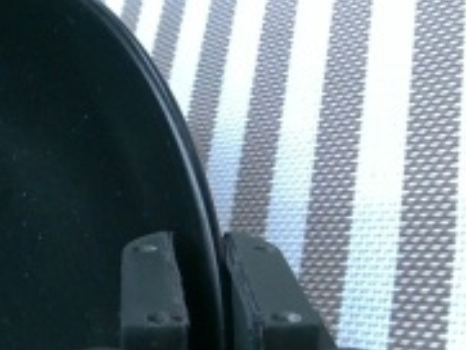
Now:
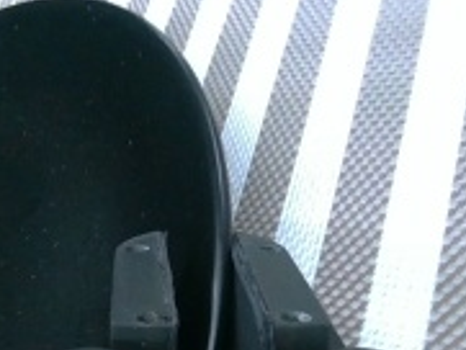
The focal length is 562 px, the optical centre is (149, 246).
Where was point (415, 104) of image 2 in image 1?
[369, 68]
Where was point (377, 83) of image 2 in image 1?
[336, 55]
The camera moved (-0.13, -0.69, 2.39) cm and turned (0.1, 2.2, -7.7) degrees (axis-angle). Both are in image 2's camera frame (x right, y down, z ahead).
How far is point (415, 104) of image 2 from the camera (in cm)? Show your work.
Match in image 1: (369, 68)
Lens distortion: small
With the camera's turn undone = (369, 68) rotated by (-0.1, -2.2, 7.7) degrees = (366, 101)
Shift in x = 366 - 415 = -49 px
Pixels from centre = 366 - 149 = 217 px
Depth = (focal length · move right - pixels from centre · move ahead) / shift = (562 · (-0.13) - 217 · 2.39) / (-49) = (-73.06 - 518.63) / (-49) = -591.69 / (-49) = 12.1 cm
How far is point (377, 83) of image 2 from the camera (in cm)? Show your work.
Match in image 1: (336, 55)
Lens distortion: small
With the camera's turn undone = (336, 55) rotated by (-0.1, -2.2, 7.7) degrees = (336, 83)
Shift in x = 336 - 377 = -41 px
Pixels from centre = 336 - 149 = 187 px
Depth = (focal length · move right - pixels from centre · move ahead) / shift = (562 · (-0.13) - 187 · 2.39) / (-41) = (-73.06 - 446.93) / (-41) = -519.99 / (-41) = 12.7 cm
